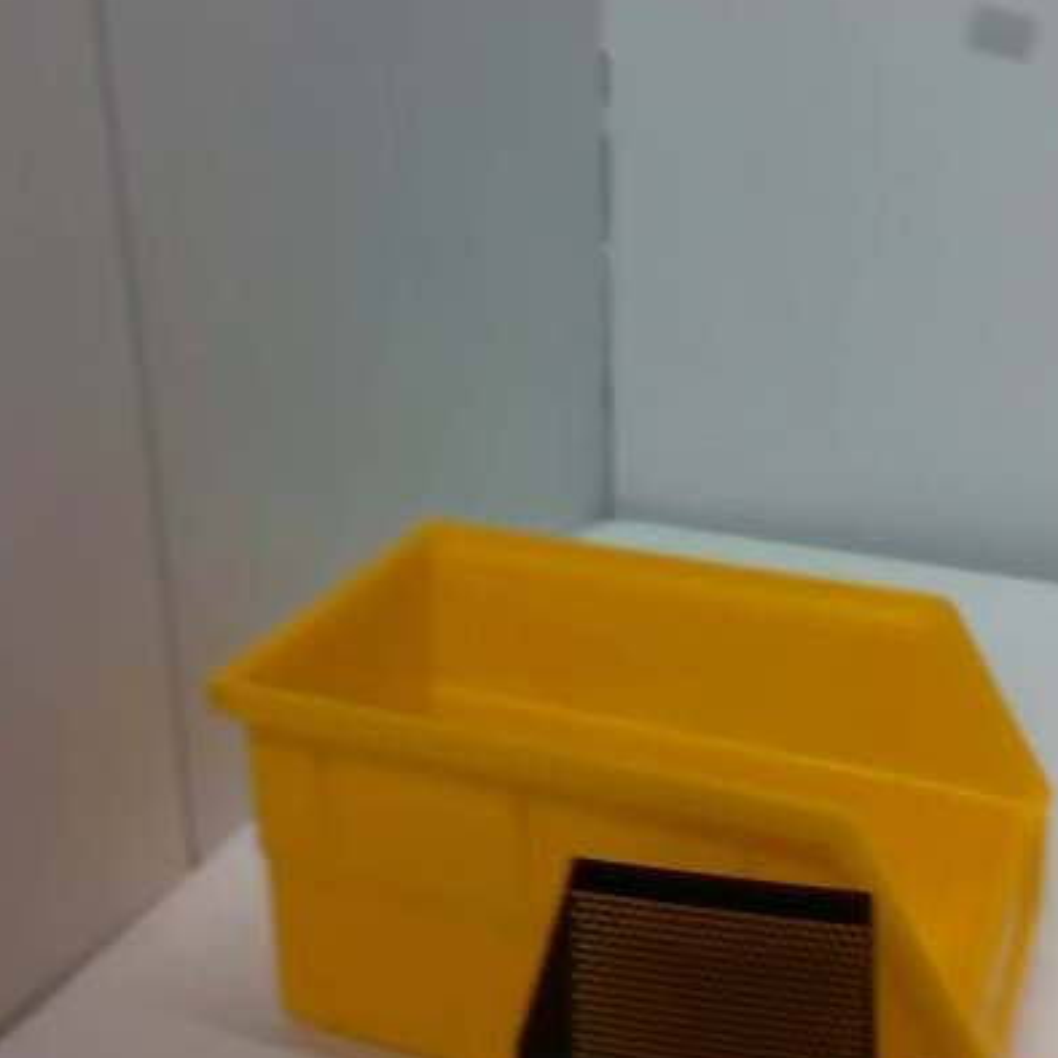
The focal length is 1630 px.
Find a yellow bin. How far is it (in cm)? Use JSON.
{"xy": [637, 828], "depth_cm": 41.8}
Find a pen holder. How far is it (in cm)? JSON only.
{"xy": [718, 989], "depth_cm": 39.1}
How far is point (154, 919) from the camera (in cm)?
56.0
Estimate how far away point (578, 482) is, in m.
0.891
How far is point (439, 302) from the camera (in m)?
0.714
